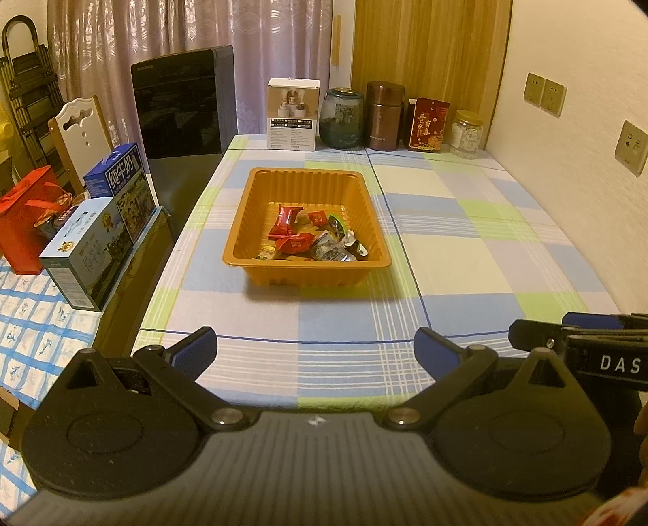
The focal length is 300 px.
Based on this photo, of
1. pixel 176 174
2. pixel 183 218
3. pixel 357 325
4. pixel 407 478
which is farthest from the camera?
pixel 183 218

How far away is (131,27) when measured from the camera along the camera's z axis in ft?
3.676

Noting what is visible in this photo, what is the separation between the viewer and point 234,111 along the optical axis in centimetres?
109.8

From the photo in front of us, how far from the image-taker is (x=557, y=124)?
543mm

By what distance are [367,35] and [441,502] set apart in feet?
3.073

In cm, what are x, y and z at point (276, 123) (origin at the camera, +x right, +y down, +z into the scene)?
(-10.5, -35.0, 73.8)

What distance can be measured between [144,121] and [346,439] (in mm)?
1147

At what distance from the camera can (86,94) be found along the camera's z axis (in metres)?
1.352

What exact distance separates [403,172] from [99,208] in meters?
0.846

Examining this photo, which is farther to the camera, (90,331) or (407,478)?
(90,331)

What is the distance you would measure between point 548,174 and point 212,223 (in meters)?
0.832

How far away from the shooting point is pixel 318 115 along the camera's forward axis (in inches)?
31.16

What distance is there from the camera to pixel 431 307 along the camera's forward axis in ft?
1.337

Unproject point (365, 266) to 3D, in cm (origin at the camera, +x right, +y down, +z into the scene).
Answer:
(6.0, 1.2, 37.1)

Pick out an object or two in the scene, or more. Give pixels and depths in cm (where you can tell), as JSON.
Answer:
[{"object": "brown flask", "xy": [385, 115], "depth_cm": 75.8}, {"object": "white box", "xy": [293, 113], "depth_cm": 72.2}, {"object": "glass jar", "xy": [341, 118]}, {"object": "red bag", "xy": [22, 223]}, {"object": "black appliance", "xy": [184, 101], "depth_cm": 84.7}, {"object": "red tin", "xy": [430, 124], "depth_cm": 77.7}]

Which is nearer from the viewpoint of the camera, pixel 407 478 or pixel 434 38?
pixel 407 478

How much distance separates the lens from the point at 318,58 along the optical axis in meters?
1.383

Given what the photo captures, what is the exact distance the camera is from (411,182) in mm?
688
